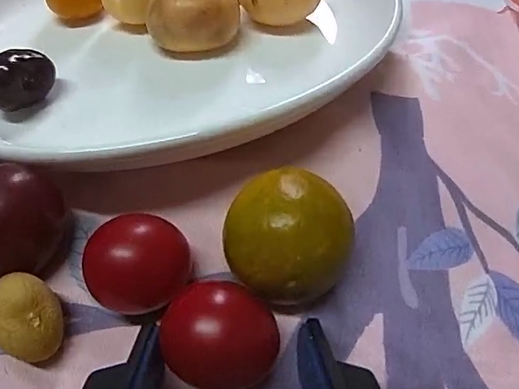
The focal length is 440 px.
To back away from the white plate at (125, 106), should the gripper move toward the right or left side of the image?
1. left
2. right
2
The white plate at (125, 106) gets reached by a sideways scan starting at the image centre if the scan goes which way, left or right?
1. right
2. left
2
